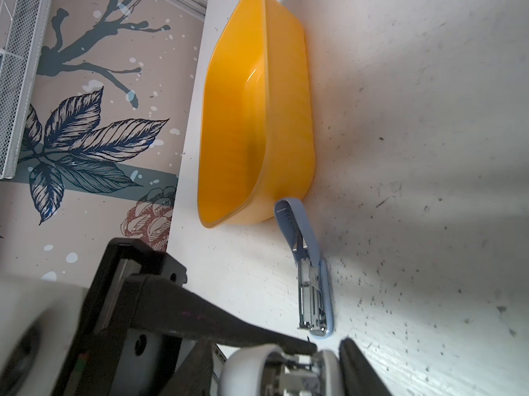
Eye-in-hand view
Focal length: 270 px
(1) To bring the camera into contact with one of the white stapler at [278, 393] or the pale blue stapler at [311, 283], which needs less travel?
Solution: the white stapler
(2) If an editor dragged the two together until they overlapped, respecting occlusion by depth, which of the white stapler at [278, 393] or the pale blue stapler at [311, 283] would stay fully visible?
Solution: the white stapler
